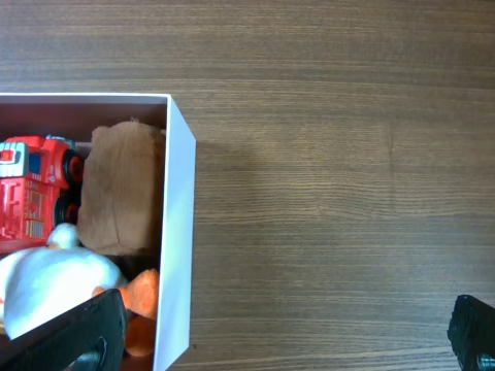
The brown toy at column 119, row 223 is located 0.189 meters from the end effector's fingertips.
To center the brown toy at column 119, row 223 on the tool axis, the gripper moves 0.125 meters left and 0.052 meters down.
